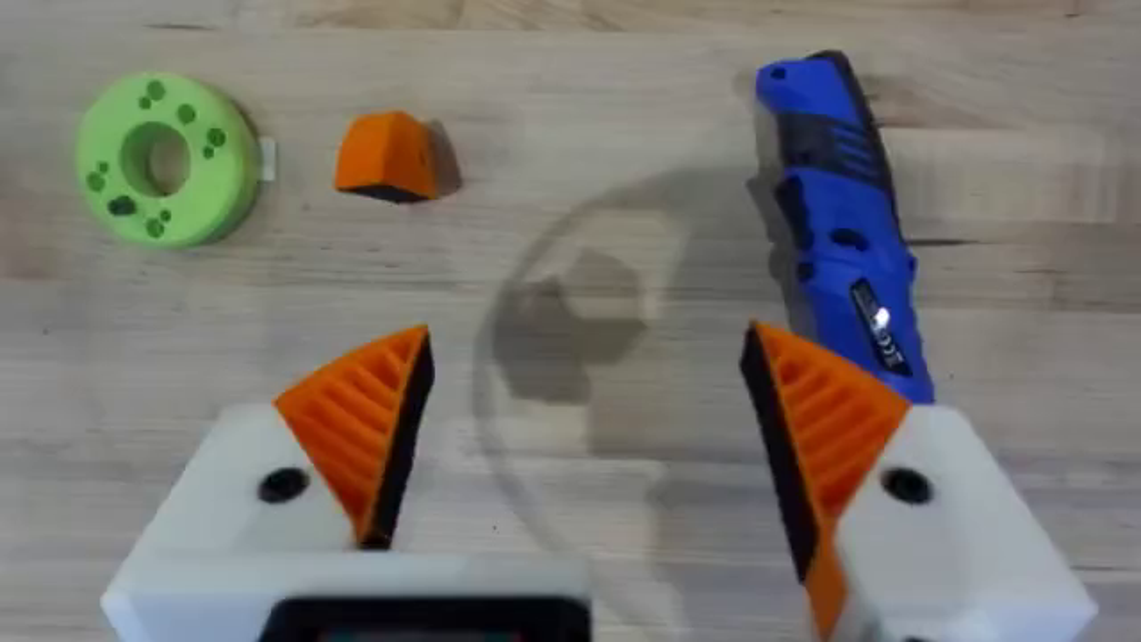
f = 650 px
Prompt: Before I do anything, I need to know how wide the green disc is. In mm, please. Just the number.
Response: 91

